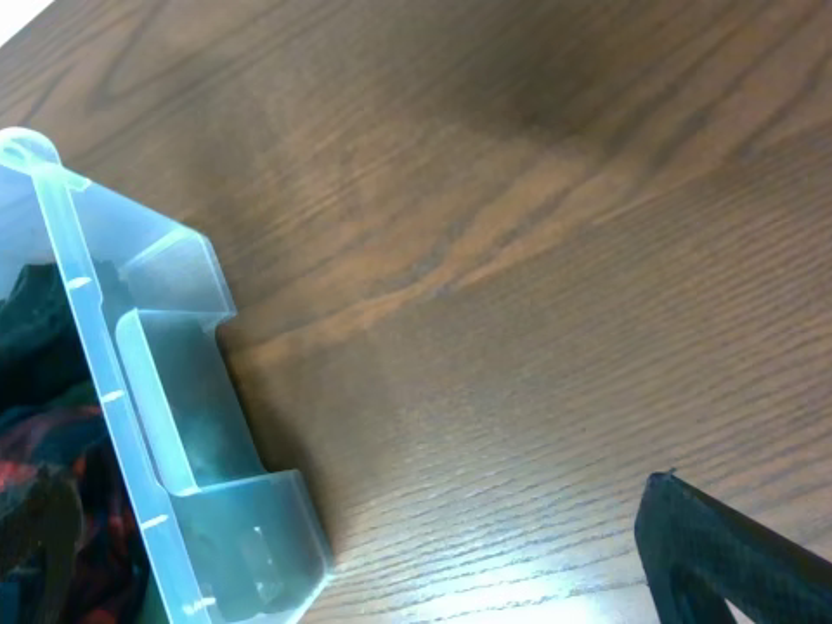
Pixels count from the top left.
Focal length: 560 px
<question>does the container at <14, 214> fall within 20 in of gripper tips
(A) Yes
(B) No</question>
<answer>(A)</answer>
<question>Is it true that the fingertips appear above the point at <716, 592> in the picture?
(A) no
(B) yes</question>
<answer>(B)</answer>
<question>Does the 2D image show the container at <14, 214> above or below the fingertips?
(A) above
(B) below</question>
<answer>(A)</answer>
